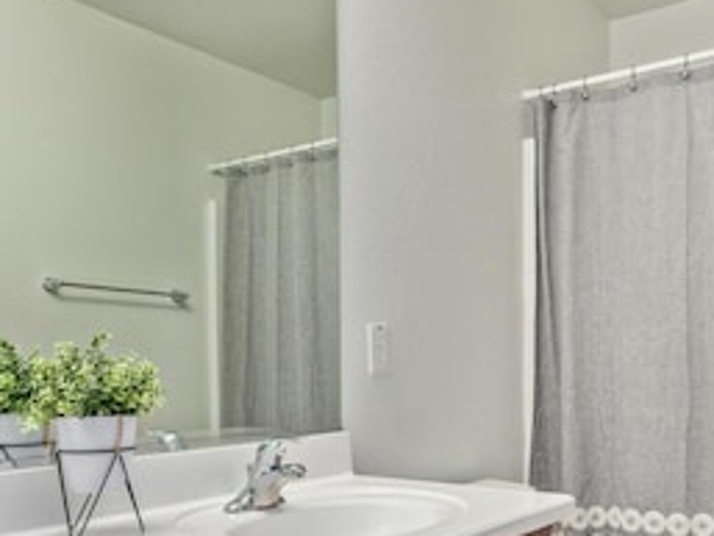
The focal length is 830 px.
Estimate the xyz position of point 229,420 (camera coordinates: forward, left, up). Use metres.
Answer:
(1.61, 0.26, -0.31)

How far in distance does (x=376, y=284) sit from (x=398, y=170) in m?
0.30

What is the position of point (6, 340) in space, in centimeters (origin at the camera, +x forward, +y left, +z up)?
(122, 53, -11)

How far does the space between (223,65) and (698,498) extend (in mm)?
1709

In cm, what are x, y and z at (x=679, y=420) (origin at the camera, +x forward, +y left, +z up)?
(236, -91, -44)

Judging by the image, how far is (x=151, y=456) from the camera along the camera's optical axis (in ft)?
4.54

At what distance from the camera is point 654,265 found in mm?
2461

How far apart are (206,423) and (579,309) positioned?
4.53ft

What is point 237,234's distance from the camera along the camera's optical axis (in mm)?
1669

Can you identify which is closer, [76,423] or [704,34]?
[76,423]

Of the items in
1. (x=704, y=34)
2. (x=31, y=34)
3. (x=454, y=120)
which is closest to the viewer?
(x=31, y=34)

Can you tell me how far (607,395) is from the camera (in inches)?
97.3

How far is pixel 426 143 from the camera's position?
7.25 ft

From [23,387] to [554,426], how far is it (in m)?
1.78

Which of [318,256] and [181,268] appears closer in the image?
[181,268]

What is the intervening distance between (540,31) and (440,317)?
111 cm

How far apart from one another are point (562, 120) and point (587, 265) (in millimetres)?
451

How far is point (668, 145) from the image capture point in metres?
2.48

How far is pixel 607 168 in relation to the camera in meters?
2.56

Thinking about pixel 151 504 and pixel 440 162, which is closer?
pixel 151 504

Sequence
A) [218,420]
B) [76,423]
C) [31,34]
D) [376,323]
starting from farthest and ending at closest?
[376,323] → [218,420] → [31,34] → [76,423]

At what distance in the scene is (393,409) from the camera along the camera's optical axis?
2005mm

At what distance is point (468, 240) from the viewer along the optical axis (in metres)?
2.37
